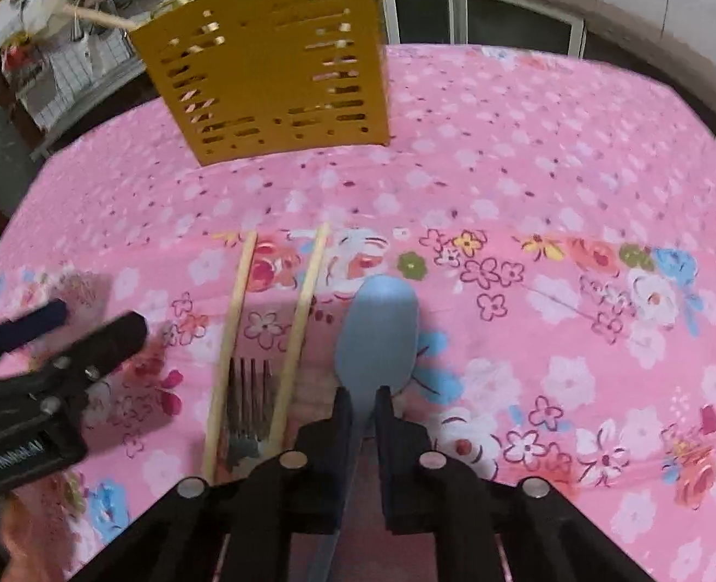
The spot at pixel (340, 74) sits 17 centimeters from the camera.
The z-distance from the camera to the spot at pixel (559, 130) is 20 centimeters.
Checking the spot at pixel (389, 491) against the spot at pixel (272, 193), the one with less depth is the spot at pixel (389, 491).
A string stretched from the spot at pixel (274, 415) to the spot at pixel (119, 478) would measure 10 centimeters.
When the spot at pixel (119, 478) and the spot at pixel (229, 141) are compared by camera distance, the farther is the spot at pixel (229, 141).
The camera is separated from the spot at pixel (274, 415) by 13 centimeters.
